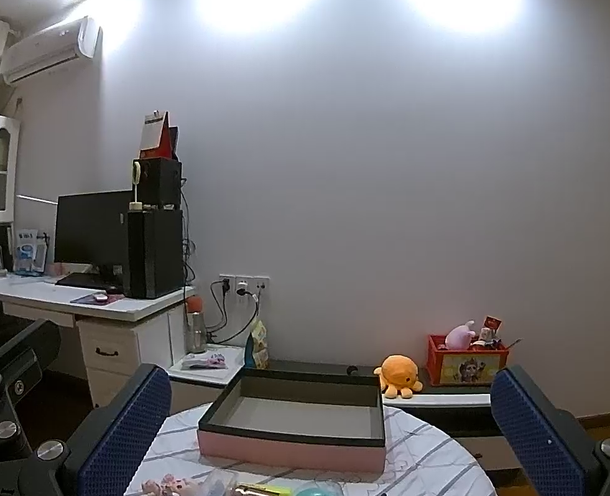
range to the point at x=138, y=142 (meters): 1.8
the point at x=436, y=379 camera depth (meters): 1.4
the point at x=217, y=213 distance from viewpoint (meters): 1.8
